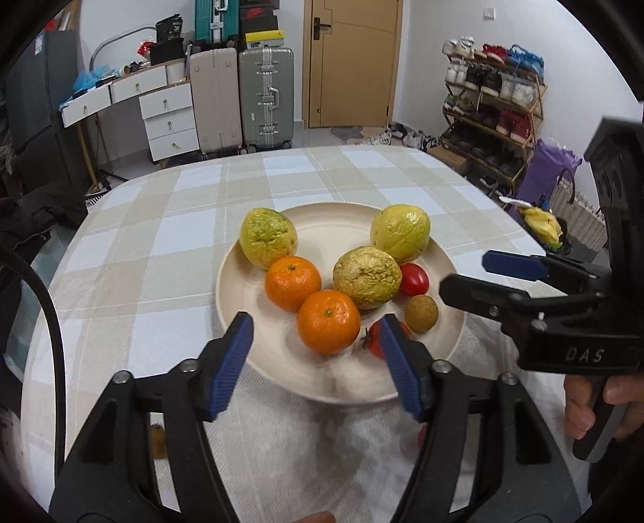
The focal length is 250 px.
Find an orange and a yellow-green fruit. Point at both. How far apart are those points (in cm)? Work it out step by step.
Orange: at (329, 316), depth ≈ 16.9 cm
Yellow-green fruit: at (267, 237), depth ≈ 21.8 cm
Gap in the image plane ≈ 7.9 cm
Depth gap = 21.8 − 16.9 = 4.9 cm
Distance = √(gap in the image plane² + depth gap²) = √(7.9² + 4.9²) = 9.3 cm
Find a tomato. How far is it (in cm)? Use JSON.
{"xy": [414, 284], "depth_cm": 21.0}
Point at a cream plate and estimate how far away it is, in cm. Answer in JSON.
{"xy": [354, 376], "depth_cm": 17.3}
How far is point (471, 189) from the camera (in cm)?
43.6
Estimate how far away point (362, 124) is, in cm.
293.9
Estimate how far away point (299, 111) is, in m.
2.63
